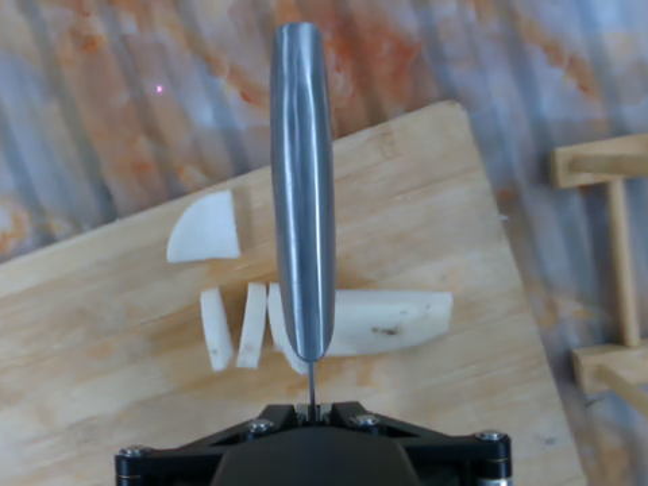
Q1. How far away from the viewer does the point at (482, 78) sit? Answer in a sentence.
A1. That's 13.1 in.

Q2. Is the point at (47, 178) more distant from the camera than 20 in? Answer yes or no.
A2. no

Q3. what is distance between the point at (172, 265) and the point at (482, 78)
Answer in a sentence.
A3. They're about 7.7 in apart.

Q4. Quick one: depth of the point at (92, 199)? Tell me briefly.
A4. About 13.7 in.

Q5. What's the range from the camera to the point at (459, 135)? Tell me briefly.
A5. Somewhere near 12.6 in.

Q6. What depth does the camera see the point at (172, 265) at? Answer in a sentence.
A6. It's roughly 13.1 in from the lens.

